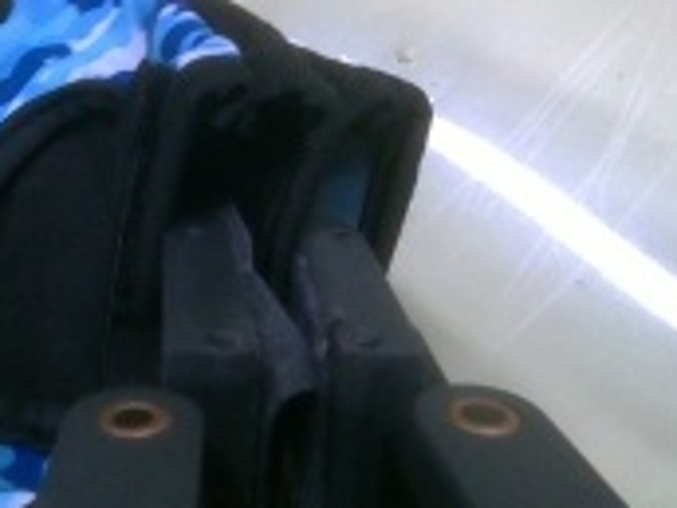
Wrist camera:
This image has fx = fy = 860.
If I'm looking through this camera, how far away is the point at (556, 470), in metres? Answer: 0.067 m or so.
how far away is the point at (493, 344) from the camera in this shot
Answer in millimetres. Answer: 162 mm, roughly.
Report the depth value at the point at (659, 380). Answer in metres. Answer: Somewhere near 0.155 m.
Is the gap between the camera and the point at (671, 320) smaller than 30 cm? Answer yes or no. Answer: yes
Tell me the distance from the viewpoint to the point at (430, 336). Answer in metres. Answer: Roughly 0.164 m from the viewpoint.
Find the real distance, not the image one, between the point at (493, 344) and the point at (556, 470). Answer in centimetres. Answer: About 9.6 cm.
